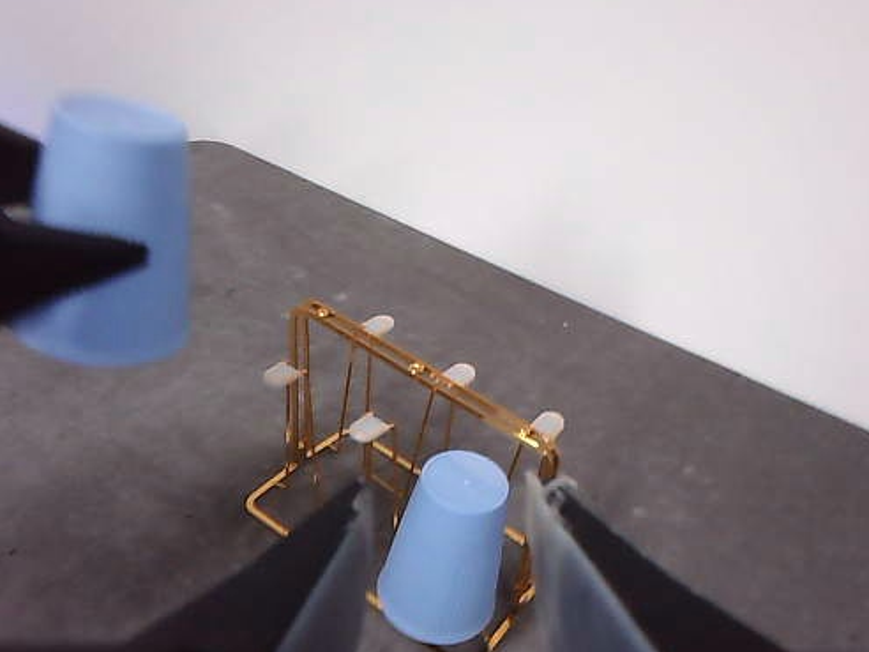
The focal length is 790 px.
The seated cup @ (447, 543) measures 7.1cm across.
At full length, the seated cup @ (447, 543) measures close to 12.8cm.
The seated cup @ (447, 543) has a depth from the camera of 48.1cm.
